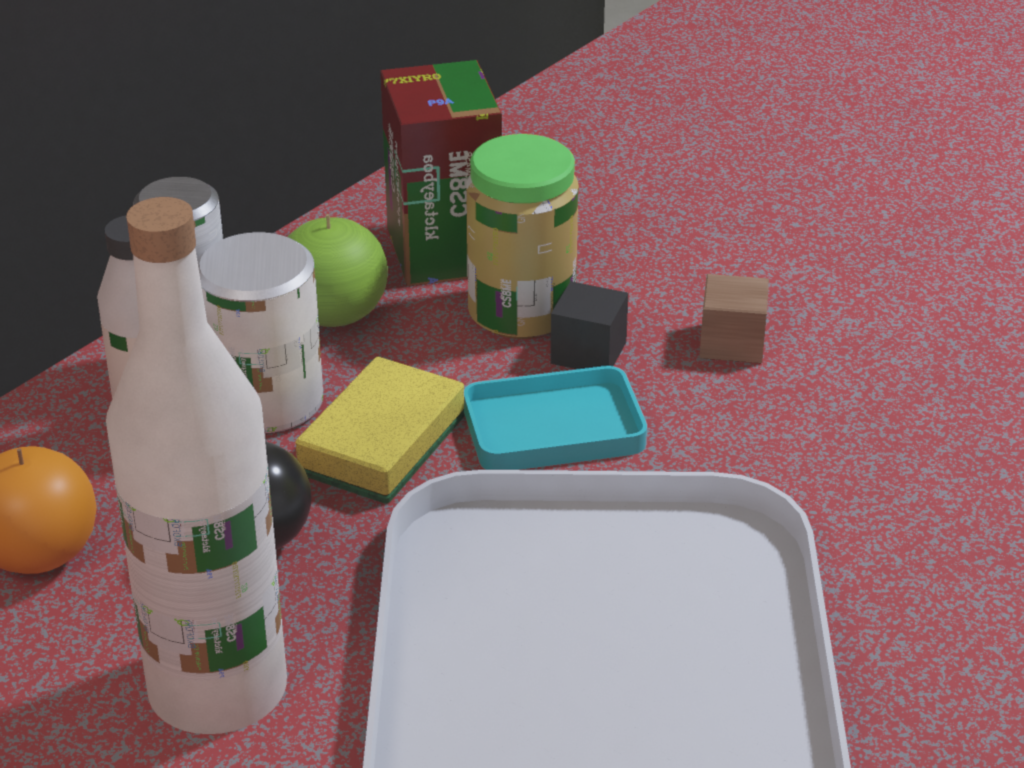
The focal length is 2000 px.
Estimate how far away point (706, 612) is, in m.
1.13
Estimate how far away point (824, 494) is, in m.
1.22
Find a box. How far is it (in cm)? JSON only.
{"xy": [433, 162], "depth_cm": 135.0}
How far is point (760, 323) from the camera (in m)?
1.31
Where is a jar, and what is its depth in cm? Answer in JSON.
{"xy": [520, 233], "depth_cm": 129.7}
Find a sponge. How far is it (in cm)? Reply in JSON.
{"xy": [381, 429], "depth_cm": 123.0}
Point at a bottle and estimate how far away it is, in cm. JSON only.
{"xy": [194, 496], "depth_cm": 96.6}
